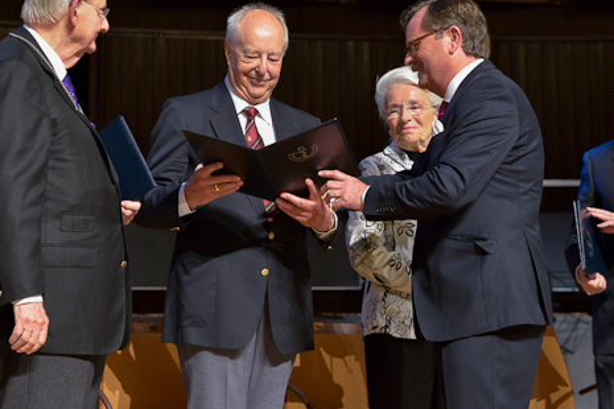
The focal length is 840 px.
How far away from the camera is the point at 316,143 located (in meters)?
2.11

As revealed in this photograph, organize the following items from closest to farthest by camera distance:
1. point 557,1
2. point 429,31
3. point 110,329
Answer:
point 110,329, point 429,31, point 557,1

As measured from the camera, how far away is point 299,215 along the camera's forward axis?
2.33 m

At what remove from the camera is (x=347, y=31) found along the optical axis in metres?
7.72

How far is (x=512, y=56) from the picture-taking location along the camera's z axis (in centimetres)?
771

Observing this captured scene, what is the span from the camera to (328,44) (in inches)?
302

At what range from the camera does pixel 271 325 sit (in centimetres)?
237

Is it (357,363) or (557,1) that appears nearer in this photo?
(357,363)

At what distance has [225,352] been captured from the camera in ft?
7.68

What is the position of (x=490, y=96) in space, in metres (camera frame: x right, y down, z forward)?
(0.48, -0.28, 2.22)

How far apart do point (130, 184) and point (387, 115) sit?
3.39 ft

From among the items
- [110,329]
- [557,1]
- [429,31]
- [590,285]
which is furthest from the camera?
[557,1]

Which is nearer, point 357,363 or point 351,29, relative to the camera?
point 357,363

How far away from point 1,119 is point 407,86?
1.47 meters

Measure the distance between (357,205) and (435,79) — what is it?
0.44 metres

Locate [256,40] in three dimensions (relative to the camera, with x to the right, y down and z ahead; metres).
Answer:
(-0.15, -0.49, 2.52)

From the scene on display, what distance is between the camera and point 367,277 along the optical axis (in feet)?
8.96

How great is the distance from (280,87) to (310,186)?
541cm

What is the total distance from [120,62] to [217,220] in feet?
17.2

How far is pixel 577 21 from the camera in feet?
25.4

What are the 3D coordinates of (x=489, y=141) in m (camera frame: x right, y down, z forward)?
(0.47, -0.16, 2.17)

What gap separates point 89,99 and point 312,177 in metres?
5.45

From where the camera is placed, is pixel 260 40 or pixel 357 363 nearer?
pixel 260 40
